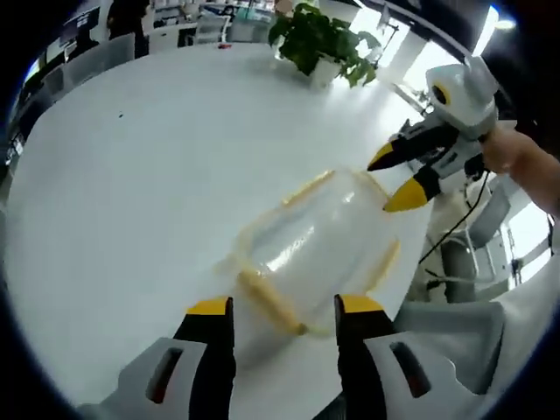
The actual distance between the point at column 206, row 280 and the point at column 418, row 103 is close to 347.8 cm.
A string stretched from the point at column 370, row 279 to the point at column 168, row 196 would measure 28.7 cm.
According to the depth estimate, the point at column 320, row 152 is 32.4 cm from the camera.
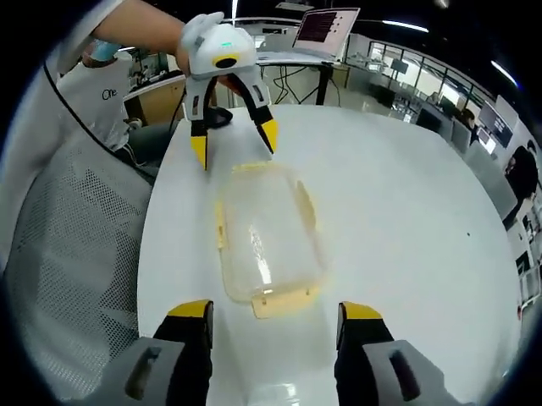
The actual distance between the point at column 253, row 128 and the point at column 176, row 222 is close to 24.9 cm.
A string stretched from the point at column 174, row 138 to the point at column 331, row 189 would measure 34.1 cm.
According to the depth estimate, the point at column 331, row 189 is 24.5 cm from the camera.
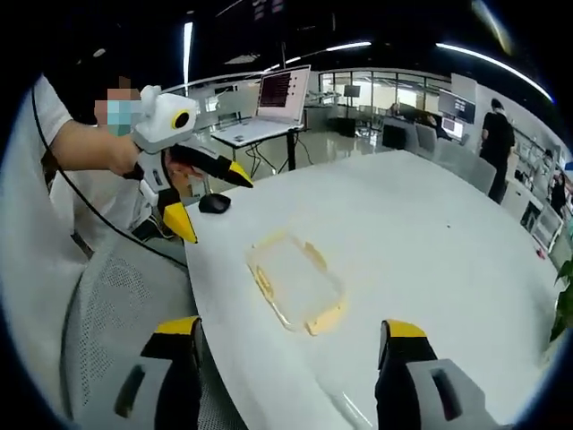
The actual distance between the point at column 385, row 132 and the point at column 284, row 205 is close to 369.2 cm.
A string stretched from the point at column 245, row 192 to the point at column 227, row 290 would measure 32.7 cm.
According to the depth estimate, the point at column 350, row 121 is 370.3 cm from the camera.
